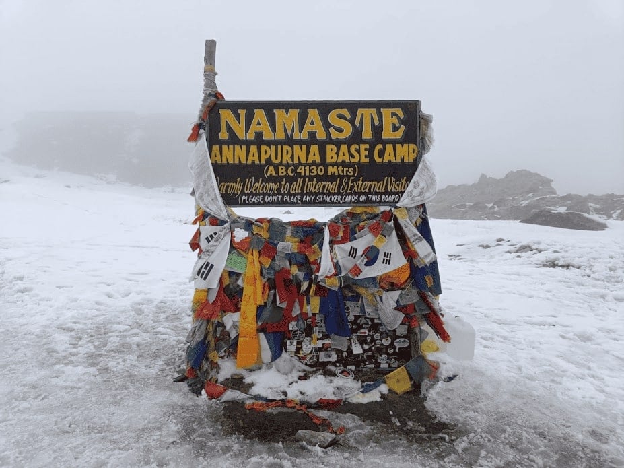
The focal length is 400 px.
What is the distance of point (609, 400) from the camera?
13.9ft

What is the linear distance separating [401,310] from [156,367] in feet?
9.75

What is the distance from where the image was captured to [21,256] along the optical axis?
9625 millimetres

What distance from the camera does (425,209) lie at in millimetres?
4578

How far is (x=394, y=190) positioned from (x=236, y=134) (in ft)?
5.95

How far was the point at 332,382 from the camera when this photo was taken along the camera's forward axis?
14.5 ft

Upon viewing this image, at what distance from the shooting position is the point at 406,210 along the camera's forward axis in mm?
4461

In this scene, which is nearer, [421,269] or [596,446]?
[596,446]

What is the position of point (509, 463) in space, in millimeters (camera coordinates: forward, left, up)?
(3234, -1601, -1856)

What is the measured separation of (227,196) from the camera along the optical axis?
4344 millimetres

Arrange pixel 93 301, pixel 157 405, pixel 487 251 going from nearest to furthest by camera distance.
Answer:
1. pixel 157 405
2. pixel 93 301
3. pixel 487 251

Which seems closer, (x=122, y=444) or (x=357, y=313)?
(x=122, y=444)

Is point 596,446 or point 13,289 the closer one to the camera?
point 596,446

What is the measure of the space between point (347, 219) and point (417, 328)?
1479mm

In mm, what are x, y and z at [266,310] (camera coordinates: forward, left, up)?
(4398, 503, -844)

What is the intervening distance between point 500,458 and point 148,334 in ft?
15.3

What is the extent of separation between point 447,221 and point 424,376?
65.4 ft

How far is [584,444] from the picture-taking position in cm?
350

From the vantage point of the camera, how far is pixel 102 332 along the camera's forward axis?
5.73m

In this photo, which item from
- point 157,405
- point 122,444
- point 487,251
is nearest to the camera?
point 122,444

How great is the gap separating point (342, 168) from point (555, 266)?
9030 millimetres

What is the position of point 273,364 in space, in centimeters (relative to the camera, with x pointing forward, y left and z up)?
(450, 43, -147)

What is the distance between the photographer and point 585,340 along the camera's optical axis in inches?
234
